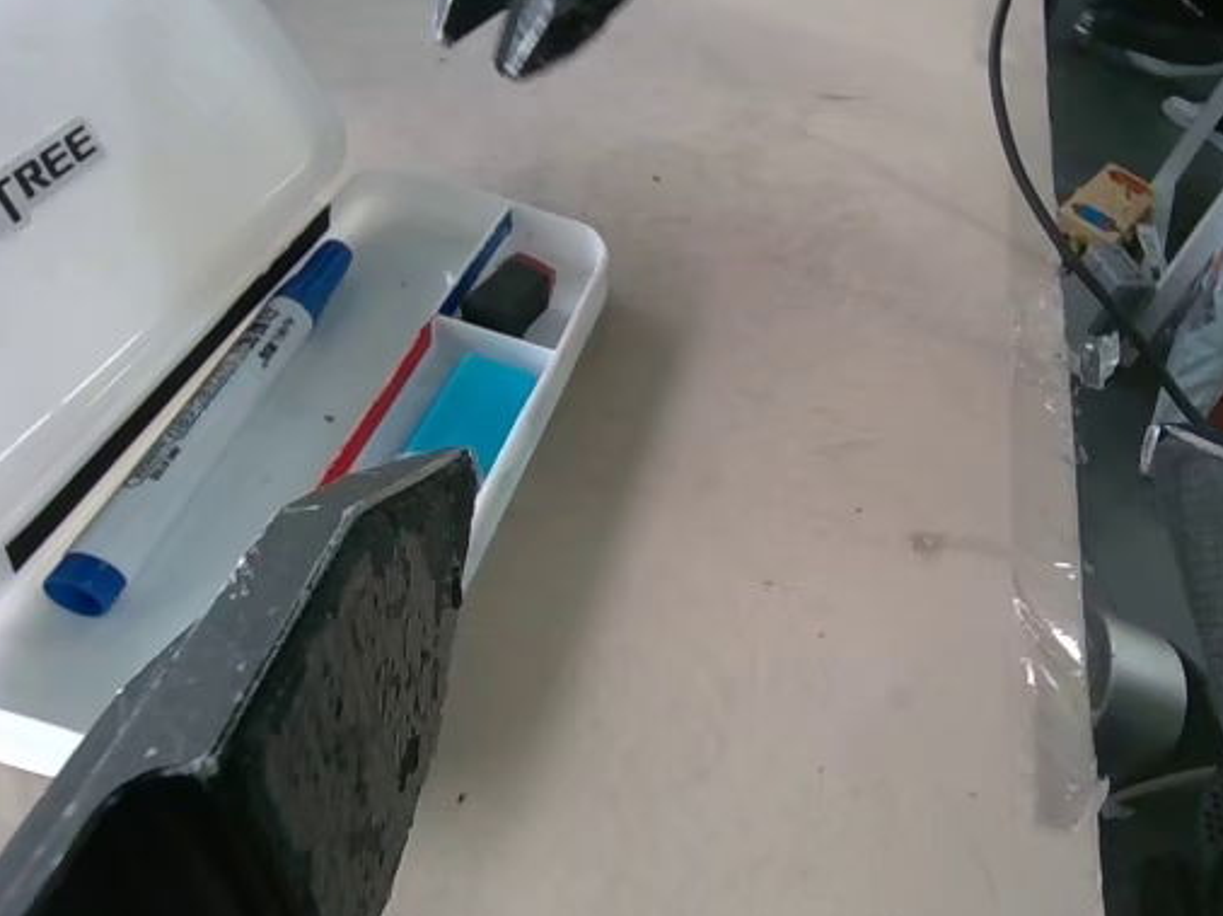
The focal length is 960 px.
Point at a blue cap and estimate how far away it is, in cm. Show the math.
Location: (88, 583)
Edges: (72, 610), (98, 558)
Span in the image = √((98 - 72)² + (610 - 558)²) = 58 px
Physical span ≈ 1.1 cm
Distance from the camera = focal length × physical span / span in the image = 960 × 1.1 / 58 = 18.2 cm
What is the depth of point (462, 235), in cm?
30.2
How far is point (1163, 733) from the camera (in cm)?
35.7
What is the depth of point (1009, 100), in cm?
46.8
